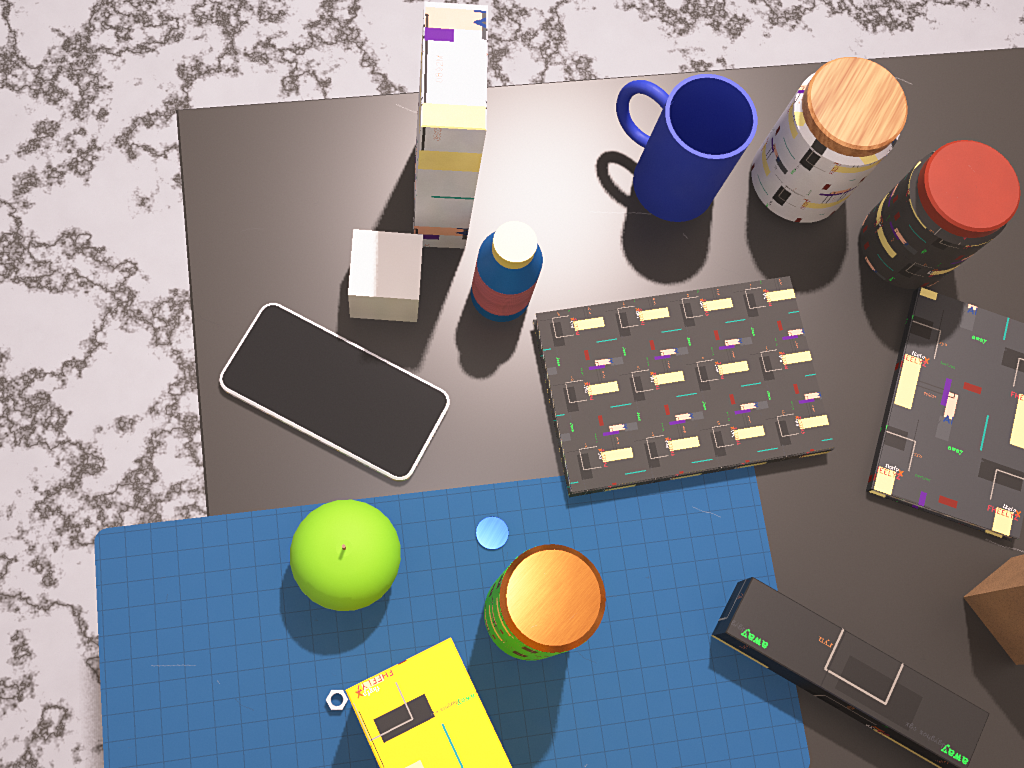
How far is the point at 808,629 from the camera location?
808 millimetres

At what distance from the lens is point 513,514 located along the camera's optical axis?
0.85 m

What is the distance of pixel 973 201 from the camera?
0.82 m

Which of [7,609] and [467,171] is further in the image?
[7,609]

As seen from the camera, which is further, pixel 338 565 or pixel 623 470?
pixel 623 470

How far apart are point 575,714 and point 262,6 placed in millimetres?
1509

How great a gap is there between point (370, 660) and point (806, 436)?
0.36m

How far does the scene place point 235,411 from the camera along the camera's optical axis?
33.28 inches

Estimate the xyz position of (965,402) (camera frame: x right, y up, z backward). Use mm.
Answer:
(349, -14, -896)

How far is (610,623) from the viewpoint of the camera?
832 mm

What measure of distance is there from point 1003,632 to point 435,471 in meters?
0.43

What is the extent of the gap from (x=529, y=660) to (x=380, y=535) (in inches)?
5.58

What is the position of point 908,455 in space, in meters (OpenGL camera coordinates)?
(0.299, -0.054, -0.879)

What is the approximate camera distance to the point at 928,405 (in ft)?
2.93

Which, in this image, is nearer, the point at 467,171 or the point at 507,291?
the point at 467,171

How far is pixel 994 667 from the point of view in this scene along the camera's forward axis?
85.4 cm

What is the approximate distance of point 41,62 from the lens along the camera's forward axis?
1.89 metres
